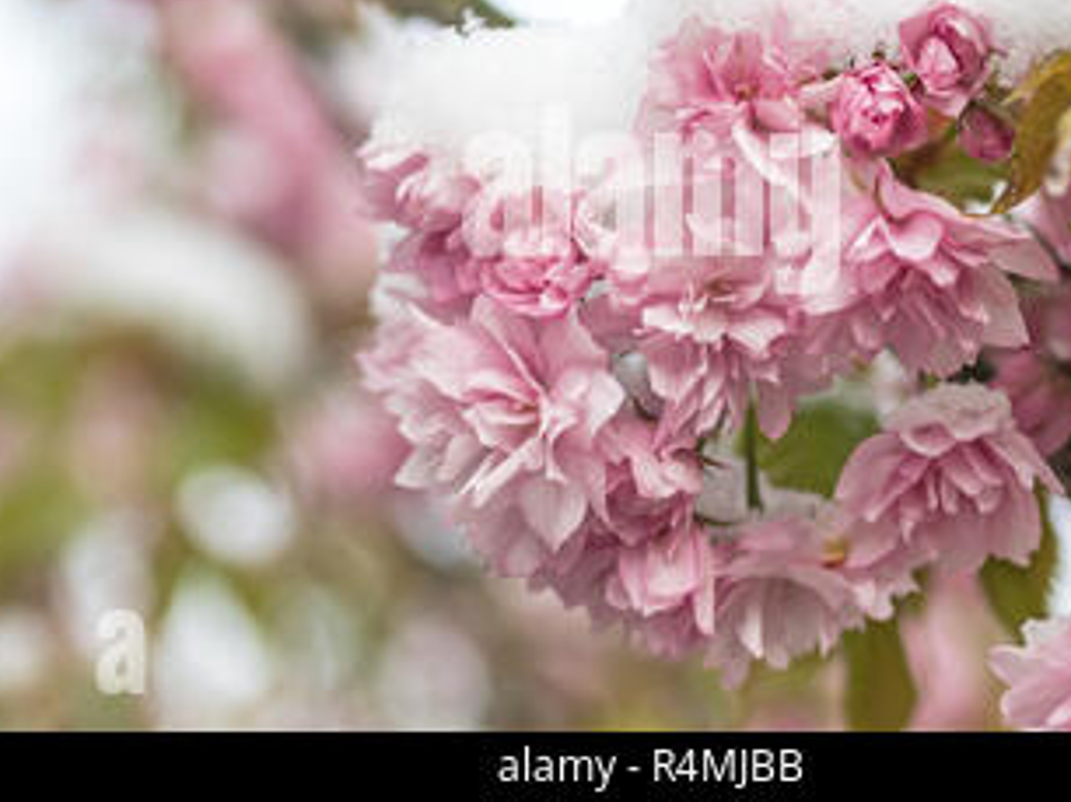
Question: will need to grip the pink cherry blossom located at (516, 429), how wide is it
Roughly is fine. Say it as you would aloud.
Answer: forty-three millimetres

